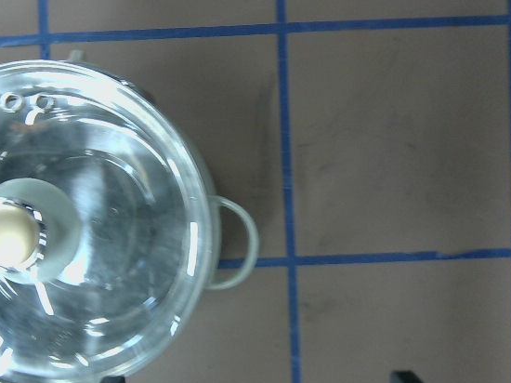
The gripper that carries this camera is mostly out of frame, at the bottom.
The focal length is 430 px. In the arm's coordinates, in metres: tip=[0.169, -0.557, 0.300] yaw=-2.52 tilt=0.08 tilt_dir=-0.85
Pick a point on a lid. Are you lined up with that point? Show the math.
Lid: pixel (68, 231)
Going straight down, the gripper lands at: (236, 272)
Gap right in the image ≈ -0.130 m
Gap up in the image ≈ 0.050 m
Image right, in the arm's axes = (cos(yaw), sin(yaw)) = (cos(-2.52), sin(-2.52)) = (-0.813, -0.582)
Image up, in the arm's axes = (-sin(yaw), cos(yaw)) = (0.582, -0.813)
Move = gap right * image right + gap up * image up = -0.130 * (-0.813, -0.582) + 0.050 * (0.582, -0.813) = (0.135, 0.035) m
Goal = tip + move = (0.169, -0.557) + (0.135, 0.035) = (0.304, -0.522) m
Length of the move = sqrt(0.135^2 + 0.035^2) = 0.139 m
Lined up (within 0.02 m)? 0.139 >= 0.02, so no
